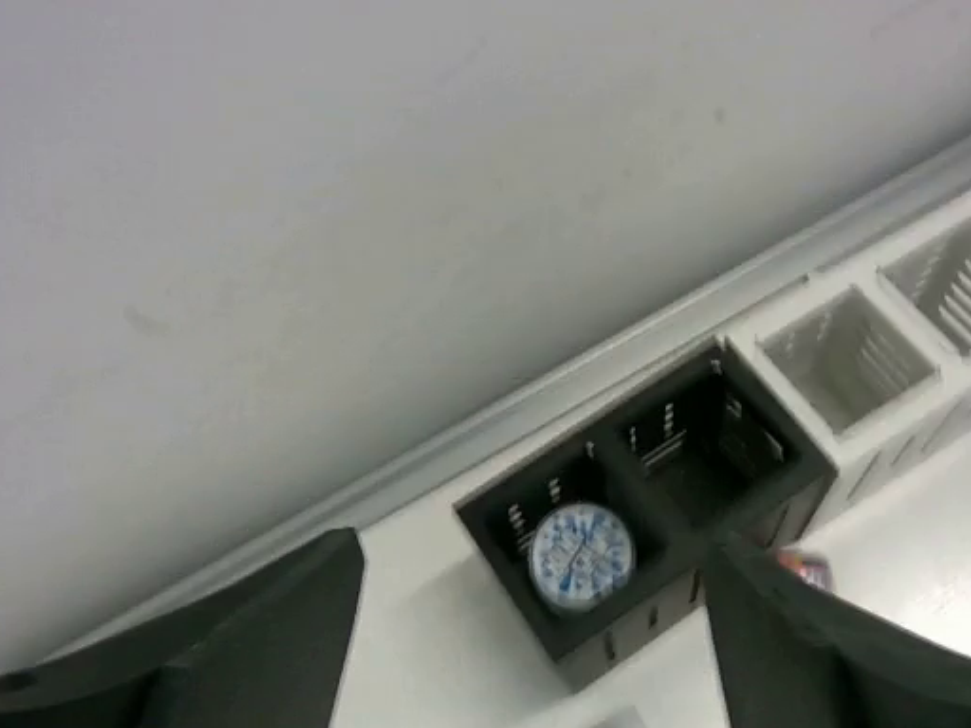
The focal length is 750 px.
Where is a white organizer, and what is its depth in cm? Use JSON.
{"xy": [907, 342], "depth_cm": 43.5}
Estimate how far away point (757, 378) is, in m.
0.434
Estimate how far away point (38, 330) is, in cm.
38.8
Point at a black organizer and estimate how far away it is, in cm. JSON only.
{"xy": [696, 455], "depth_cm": 53.6}
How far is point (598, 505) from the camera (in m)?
0.450
